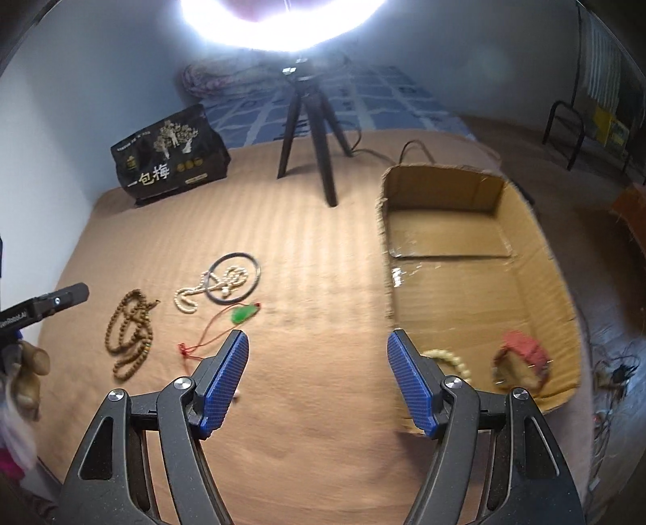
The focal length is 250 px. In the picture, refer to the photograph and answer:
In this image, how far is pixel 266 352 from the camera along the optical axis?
223 millimetres

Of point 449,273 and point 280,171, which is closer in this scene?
point 449,273

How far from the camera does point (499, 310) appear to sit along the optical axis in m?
0.200

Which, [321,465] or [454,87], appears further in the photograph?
[454,87]

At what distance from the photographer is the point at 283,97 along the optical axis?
73.4 centimetres

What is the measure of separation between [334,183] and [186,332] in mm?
288

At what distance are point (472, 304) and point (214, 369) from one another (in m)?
0.232

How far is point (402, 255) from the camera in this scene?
0.254 meters

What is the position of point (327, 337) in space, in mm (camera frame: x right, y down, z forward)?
(9, 64, 224)

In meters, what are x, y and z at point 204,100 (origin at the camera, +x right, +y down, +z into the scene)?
(-0.506, -0.744, 0.834)

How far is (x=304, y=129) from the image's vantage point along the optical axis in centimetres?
51.8

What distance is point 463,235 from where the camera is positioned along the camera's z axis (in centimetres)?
25.6

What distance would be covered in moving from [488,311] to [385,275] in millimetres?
116

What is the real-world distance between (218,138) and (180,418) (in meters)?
0.459

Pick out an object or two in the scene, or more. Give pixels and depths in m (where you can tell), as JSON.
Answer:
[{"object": "red-and-brown bracelet", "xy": [521, 360]}, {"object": "tripod", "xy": [319, 137], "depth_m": 0.290}, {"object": "open cardboard box", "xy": [477, 283], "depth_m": 0.222}, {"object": "thin red cord", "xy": [202, 343]}, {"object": "cream bead bracelet", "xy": [452, 360]}]

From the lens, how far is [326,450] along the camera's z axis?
0.165 metres

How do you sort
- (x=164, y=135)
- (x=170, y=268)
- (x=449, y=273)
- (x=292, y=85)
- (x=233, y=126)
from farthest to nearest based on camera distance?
1. (x=233, y=126)
2. (x=164, y=135)
3. (x=170, y=268)
4. (x=292, y=85)
5. (x=449, y=273)

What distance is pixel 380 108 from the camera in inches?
21.88
